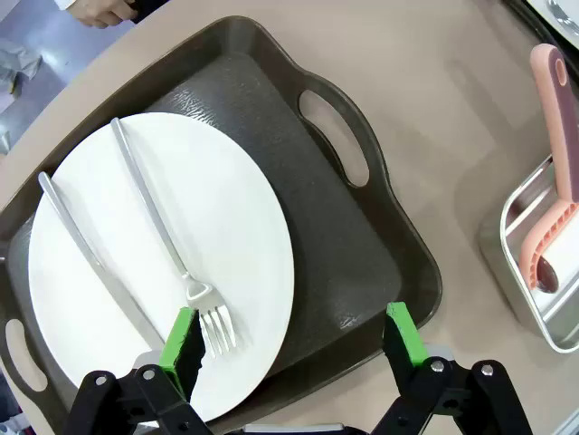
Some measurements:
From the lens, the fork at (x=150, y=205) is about 24cm away.
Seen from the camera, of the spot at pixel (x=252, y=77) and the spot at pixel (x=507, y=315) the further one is the spot at pixel (x=252, y=77).
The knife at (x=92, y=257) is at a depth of 24cm.
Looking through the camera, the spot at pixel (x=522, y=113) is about 23cm away.
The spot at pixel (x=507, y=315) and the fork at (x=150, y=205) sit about 30cm from each other.
